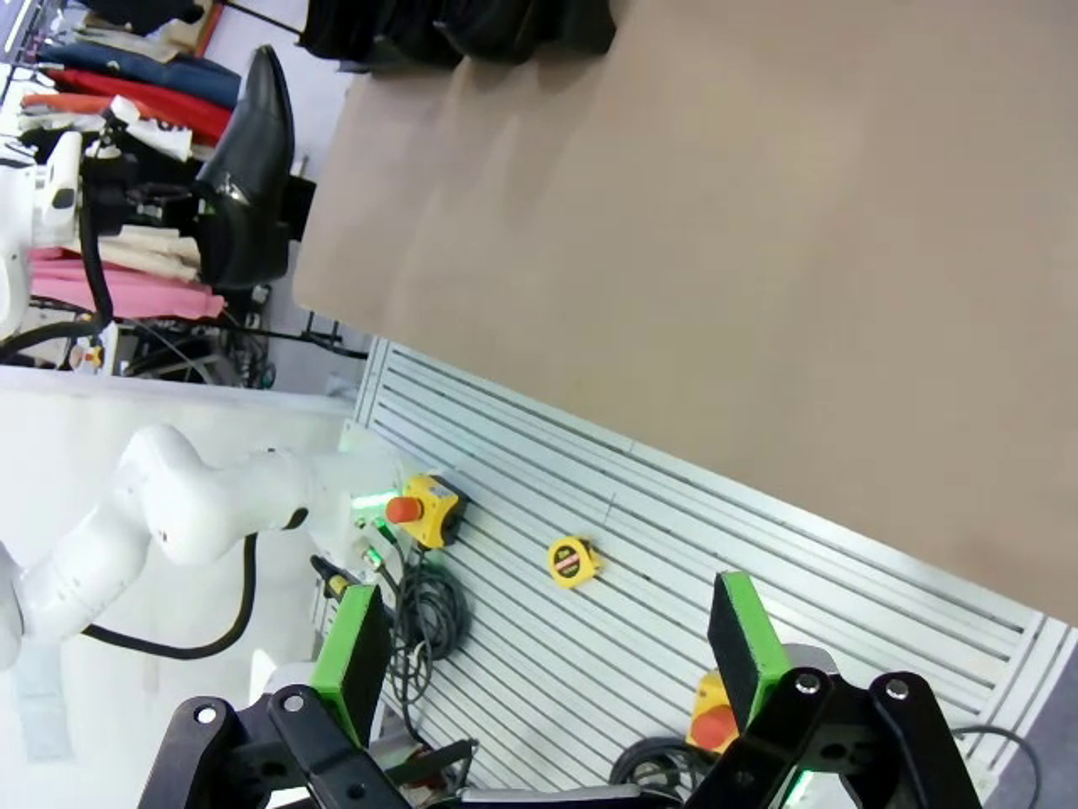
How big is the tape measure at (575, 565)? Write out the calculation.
Actual size ≈ 5.8 cm
Edge pixels: (562, 538), (583, 582)
Size in pixels = √((583 − 562)² + (582 − 538)²) = 49 px
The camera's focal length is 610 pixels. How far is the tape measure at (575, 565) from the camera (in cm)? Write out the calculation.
Depth = focal length × actual size ÷ size in pixels = 610 × 5.8 ÷ 49 = 72.2 cm
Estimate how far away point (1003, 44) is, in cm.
32.0
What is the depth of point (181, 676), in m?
1.773
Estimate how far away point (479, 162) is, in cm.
67.3
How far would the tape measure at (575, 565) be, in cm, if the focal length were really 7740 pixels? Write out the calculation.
Depth = focal length × actual size ÷ size in pixels = 7740 × 5.8 ÷ 49 = 916.2 cm
